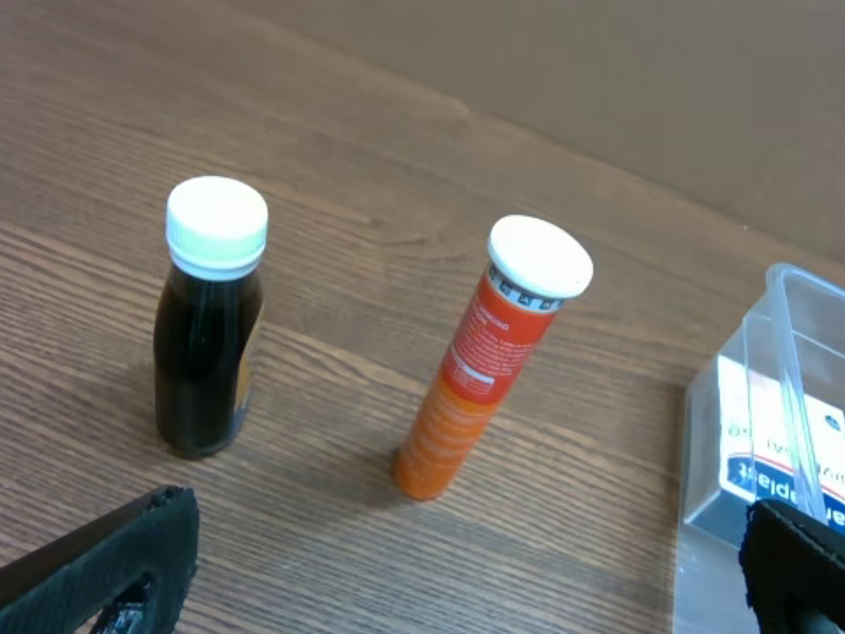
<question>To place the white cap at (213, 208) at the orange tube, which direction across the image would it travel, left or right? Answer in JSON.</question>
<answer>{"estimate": "right"}</answer>
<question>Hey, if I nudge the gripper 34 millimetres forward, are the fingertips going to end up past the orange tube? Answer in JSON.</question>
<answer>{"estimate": false}</answer>
